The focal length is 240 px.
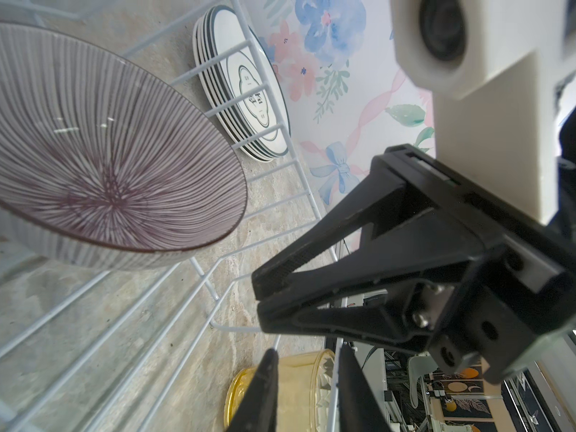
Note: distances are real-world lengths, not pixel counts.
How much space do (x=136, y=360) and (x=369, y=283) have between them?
164mm

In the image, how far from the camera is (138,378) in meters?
0.163

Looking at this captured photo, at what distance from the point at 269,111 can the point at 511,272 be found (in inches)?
14.59

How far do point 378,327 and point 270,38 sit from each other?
61.2cm

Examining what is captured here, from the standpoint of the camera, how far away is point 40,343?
0.421 ft

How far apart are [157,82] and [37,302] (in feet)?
0.414

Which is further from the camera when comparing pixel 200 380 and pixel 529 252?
pixel 200 380

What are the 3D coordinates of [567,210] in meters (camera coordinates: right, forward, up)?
(0.124, 0.098, 0.002)

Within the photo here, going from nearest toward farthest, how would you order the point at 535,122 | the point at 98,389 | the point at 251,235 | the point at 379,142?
the point at 535,122
the point at 98,389
the point at 251,235
the point at 379,142

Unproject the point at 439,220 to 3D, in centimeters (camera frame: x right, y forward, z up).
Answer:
(5.6, 8.4, -0.2)

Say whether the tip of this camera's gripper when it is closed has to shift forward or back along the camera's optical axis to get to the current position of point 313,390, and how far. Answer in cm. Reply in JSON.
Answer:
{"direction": "forward", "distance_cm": 8.9}

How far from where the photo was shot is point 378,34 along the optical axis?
493 millimetres

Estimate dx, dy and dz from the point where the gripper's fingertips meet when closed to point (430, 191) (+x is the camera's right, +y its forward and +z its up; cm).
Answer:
(5.3, 0.3, 6.3)

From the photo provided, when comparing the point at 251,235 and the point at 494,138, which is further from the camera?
the point at 251,235

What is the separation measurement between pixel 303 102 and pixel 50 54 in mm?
542

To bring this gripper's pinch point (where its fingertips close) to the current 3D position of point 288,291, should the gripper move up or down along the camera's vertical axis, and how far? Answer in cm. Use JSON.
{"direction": "up", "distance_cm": 2.6}

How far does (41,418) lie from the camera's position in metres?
0.122

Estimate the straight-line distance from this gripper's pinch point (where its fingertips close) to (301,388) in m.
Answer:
0.122

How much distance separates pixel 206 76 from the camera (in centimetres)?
26.9

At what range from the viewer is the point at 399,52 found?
7.6 centimetres

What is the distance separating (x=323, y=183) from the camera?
0.692 m

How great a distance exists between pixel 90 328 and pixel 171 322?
49 millimetres

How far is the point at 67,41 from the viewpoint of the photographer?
0.114 metres

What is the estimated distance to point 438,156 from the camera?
0.115 m

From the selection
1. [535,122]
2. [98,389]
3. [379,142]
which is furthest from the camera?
[379,142]

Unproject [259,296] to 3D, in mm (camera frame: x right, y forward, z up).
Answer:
(-13, 111, -35)

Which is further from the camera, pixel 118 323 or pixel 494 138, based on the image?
pixel 118 323
